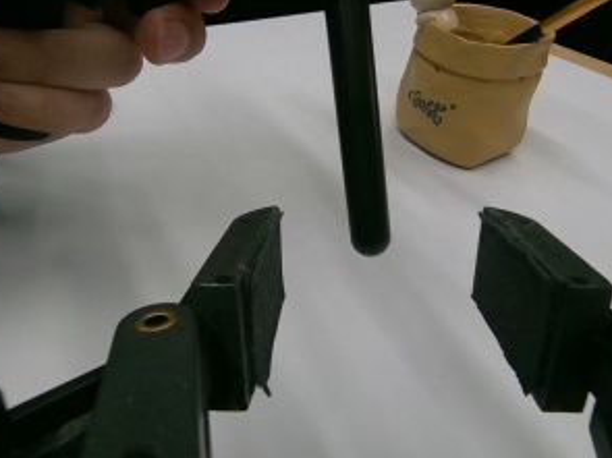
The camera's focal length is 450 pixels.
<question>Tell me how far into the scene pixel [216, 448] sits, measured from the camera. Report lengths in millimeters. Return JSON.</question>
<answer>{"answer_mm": 149}</answer>
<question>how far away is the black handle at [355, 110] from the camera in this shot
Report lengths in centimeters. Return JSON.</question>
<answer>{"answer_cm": 11.3}</answer>
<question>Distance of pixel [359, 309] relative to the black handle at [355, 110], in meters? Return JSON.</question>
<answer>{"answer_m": 0.100}</answer>
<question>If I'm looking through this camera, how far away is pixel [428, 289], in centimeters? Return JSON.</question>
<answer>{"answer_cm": 19.8}</answer>
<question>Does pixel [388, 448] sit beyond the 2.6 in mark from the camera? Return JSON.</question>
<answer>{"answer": true}</answer>
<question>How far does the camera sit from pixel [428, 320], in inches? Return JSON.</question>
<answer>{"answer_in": 7.3}</answer>
